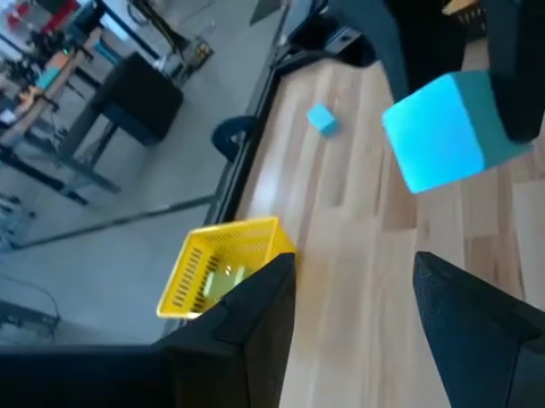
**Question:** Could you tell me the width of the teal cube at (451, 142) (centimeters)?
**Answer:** Probably around 3.3 cm.

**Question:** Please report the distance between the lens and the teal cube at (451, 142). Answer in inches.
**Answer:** I'd estimate 4.2 in.

